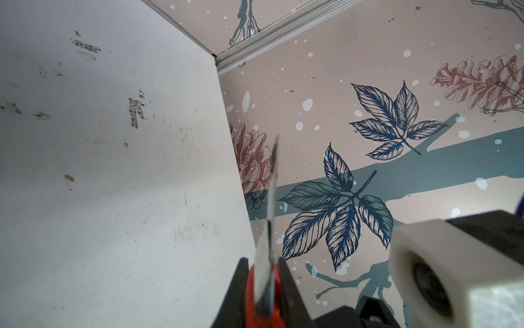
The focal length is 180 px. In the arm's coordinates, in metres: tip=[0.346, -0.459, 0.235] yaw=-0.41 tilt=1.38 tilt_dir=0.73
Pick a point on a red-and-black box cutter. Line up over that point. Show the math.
Red-and-black box cutter: pixel (266, 281)
Going straight down, the gripper lands at: (41, 287)
Gap right in the image ≈ -0.015 m, ignoring height (the point only appears right of the landing spot because of the viewpoint)
Gap up in the image ≈ -0.008 m, ignoring height (the point only appears above the landing spot because of the viewpoint)
Image right, in the arm's axes = (cos(yaw), sin(yaw)) = (cos(-0.41), sin(-0.41)) = (0.917, -0.399)
Image up, in the arm's axes = (-sin(yaw), cos(yaw)) = (0.399, 0.917)
Move = gap right · image right + gap up · image up = -0.015 · (0.917, -0.399) + (-0.008) · (0.399, 0.917) = (-0.017, -0.001) m
Target = tip + move = (0.346, -0.459) + (-0.017, -0.001) = (0.329, -0.460) m
Distance to move = √((-0.017)² + (-0.001)²) = 0.017 m
Lined up already (within 0.02 m)? 0.017 < 0.02, so yes
